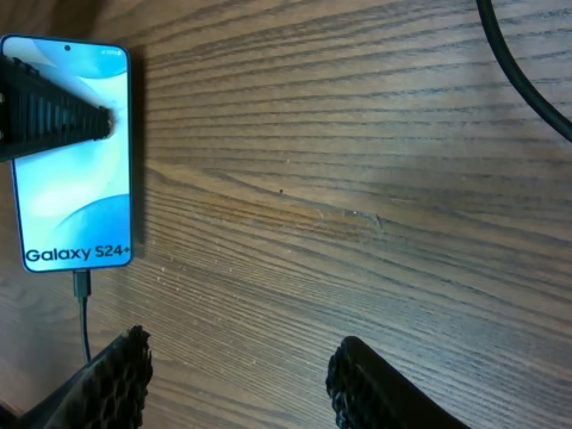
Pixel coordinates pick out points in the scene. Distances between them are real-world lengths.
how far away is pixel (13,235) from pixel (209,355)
261 millimeters.

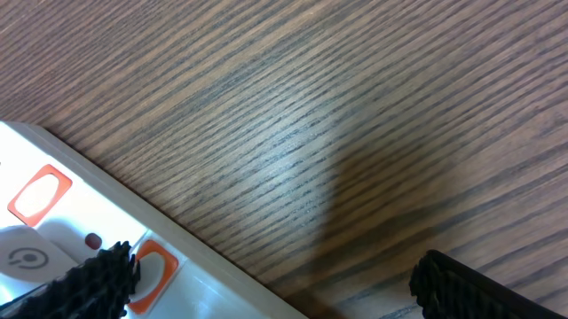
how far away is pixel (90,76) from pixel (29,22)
46 millimeters.

